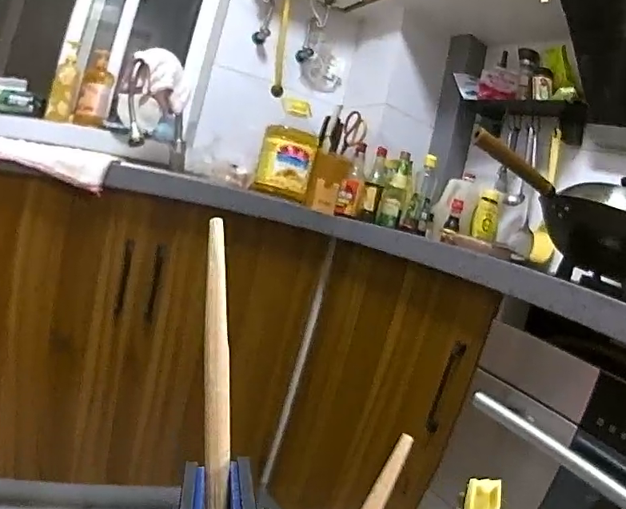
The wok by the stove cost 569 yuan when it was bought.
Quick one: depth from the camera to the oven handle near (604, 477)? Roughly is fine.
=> It's about 0.45 metres away.
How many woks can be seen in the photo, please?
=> One
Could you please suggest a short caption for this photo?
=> A tilted view of a home kitchen
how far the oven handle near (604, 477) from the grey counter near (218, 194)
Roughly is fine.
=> I'd say 0.80 metres.
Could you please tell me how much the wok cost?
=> 569 yuan
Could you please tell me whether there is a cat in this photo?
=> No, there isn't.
